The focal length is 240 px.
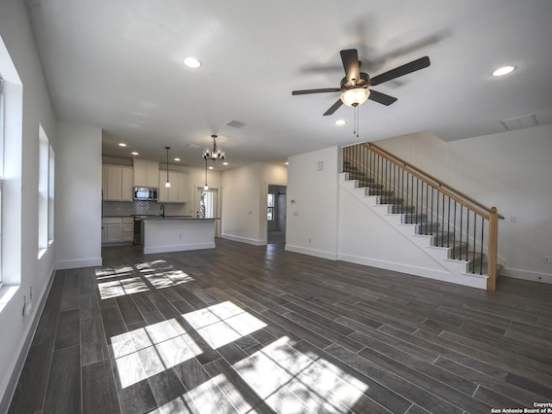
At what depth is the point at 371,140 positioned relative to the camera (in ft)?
17.7

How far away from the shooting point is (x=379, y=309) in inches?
118

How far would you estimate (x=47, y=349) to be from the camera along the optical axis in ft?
6.26

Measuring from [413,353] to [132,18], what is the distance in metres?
3.61

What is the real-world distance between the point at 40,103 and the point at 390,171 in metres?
6.74

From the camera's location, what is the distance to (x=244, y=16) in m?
1.92

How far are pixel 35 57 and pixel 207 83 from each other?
1.64 m

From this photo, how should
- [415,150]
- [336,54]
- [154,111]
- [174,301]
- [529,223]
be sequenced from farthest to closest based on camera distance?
[415,150], [529,223], [154,111], [174,301], [336,54]

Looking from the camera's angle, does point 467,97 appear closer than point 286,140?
Yes

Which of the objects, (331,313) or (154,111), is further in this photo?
(154,111)

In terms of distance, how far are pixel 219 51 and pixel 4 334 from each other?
2.73 m

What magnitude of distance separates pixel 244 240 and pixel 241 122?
4.93 m

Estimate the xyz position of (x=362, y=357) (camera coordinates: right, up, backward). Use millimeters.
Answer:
(698, -1217, -2000)

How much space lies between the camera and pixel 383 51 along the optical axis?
2385mm

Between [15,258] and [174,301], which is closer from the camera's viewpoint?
[15,258]

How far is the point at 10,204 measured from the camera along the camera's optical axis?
1.68 m

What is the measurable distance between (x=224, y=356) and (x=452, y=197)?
4612 mm

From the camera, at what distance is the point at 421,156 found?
19.1ft

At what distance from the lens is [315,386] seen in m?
1.65

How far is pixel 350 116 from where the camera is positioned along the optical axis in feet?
13.1

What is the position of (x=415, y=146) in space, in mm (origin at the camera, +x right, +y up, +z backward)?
(3275, 1437, -5905)

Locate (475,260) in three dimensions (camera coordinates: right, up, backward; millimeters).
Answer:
(3731, -1013, -4753)

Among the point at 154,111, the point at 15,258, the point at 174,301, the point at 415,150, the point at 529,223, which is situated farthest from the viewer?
the point at 415,150
